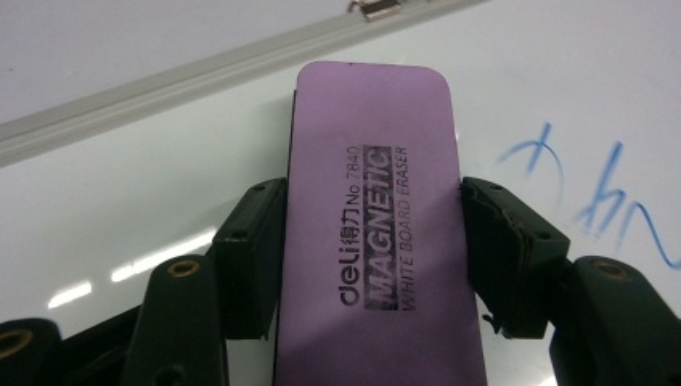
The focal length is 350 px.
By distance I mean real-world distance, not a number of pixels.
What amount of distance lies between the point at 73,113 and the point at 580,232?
0.198 metres

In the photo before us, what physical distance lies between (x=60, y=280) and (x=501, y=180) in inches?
6.23

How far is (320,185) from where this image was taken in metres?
0.089

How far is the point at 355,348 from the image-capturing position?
7.5 centimetres

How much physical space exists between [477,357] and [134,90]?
0.150 m

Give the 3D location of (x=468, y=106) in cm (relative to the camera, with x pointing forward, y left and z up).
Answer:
(14.7, -5.4, 3.7)

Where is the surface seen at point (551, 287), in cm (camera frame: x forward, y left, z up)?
(6.8, -4.1, -1.8)

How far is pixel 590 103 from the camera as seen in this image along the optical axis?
0.501 ft

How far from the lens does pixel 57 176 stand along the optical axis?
0.406 feet

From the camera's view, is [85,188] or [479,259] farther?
[85,188]

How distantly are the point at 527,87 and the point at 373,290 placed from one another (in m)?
0.126

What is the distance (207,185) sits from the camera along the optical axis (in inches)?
4.98

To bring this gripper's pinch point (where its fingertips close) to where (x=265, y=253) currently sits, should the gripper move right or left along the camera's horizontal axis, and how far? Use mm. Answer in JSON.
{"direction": "left", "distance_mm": 25}

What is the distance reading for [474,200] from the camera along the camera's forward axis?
0.084 meters

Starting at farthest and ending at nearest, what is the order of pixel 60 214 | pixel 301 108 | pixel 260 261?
pixel 60 214, pixel 301 108, pixel 260 261

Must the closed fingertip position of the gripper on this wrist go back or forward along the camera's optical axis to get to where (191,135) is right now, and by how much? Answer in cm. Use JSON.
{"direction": "forward", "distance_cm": 2.0}

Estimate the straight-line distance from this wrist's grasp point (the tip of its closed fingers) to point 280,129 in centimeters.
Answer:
5.2

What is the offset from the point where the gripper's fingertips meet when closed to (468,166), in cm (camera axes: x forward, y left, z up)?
(2.3, -4.0, 1.8)

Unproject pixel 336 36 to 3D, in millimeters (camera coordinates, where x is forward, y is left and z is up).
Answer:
(155, 2, 70)

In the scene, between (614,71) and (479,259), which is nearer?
(479,259)

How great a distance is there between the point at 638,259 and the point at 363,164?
0.114 metres

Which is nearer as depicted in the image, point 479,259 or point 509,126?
point 479,259

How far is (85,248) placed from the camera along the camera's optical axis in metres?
0.115

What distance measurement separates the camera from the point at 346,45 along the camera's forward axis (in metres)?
0.154

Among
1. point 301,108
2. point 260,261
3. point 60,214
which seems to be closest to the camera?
point 260,261

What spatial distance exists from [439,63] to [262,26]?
85mm

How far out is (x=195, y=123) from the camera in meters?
0.135
